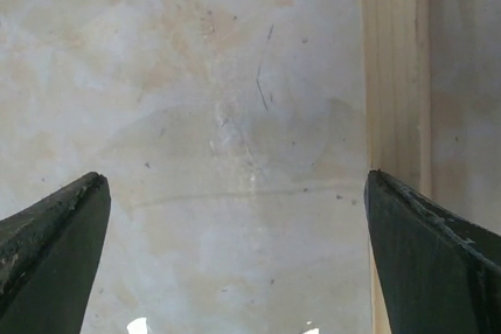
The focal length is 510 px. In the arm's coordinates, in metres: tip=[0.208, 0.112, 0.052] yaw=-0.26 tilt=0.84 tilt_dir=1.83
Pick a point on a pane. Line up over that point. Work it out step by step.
Pane: at (140, 4)
Where the gripper would land: (293, 151)
Error right in the picture ≈ -0.066 m
Error up in the picture ≈ 0.054 m
Picture right, in the arm's axes = (cos(yaw), sin(yaw)) = (cos(-0.26), sin(-0.26)) = (0.966, -0.257)
Picture up, in the arm's axes = (-sin(yaw), cos(yaw)) = (0.257, 0.966)
Move = error right · picture right + error up · picture up = -0.066 · (0.966, -0.257) + 0.054 · (0.257, 0.966) = (-0.050, 0.069) m
Goal = tip + move = (0.208, 0.112) + (-0.050, 0.069) = (0.158, 0.181) m
Length of the move = √((-0.050)² + 0.069²) = 0.085 m
Lined up to begin with (within 0.02 m)? 0.085 ≥ 0.02, so no
